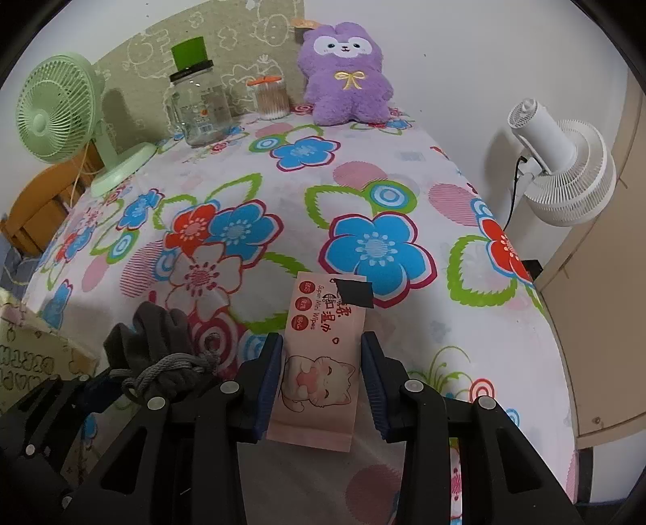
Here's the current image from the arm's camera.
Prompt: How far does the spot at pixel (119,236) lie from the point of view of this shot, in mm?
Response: About 219 mm.

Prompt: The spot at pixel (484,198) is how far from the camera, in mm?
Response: About 605 mm.

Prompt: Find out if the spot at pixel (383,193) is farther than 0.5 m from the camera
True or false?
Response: False.

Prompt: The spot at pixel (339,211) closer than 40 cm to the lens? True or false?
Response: True.

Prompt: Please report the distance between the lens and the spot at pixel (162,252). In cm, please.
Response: About 19.2 cm.

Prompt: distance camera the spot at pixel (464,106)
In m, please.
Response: About 0.392 m.

